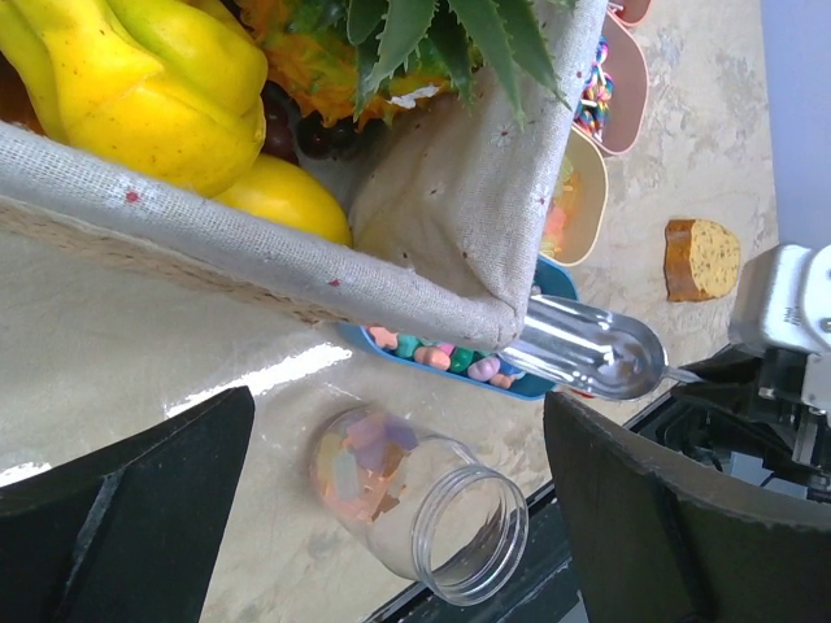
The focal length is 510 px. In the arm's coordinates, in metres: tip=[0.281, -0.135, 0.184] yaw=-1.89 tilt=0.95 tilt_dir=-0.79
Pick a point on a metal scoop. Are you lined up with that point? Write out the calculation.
Metal scoop: at (590, 349)
Where the gripper would land if lowered straight down: (246, 348)
Error right in the picture ~ 0.198 m
Error up in the picture ~ -0.003 m
Picture right, in the arm's axes = (cos(yaw), sin(yaw)) = (cos(-1.89), sin(-1.89)) = (-0.314, -0.949)
Picture up, in the arm's axes = (-sin(yaw), cos(yaw)) = (0.949, -0.314)
Move = error right * picture right + error up * picture up = 0.198 * (-0.314, -0.949) + (-0.003) * (0.949, -0.314) = (-0.065, -0.187) m
New position = tip + move = (0.281, -0.135) + (-0.065, -0.187) = (0.216, -0.322) m
Distance to move = sqrt((-0.065)**2 + (-0.187)**2) = 0.198 m
Lined up (within 0.02 m)? 0.198 >= 0.02, so no
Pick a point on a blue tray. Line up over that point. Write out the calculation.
Blue tray: at (552, 279)
Where the gripper would land if lowered straight down: (246, 348)
Error right in the picture ~ 0.222 m
Error up in the picture ~ 0.045 m
Picture right, in the arm's axes = (cos(yaw), sin(yaw)) = (cos(-1.89), sin(-1.89)) = (-0.314, -0.949)
Picture up, in the arm's axes = (-sin(yaw), cos(yaw)) = (0.949, -0.314)
Move = error right * picture right + error up * picture up = 0.222 * (-0.314, -0.949) + 0.045 * (0.949, -0.314) = (-0.027, -0.225) m
New position = tip + move = (0.281, -0.135) + (-0.027, -0.225) = (0.254, -0.360) m
Distance to move = sqrt((-0.027)**2 + (-0.225)**2) = 0.227 m
Lined up before the move (within 0.02 m)? 0.227 >= 0.02, so no
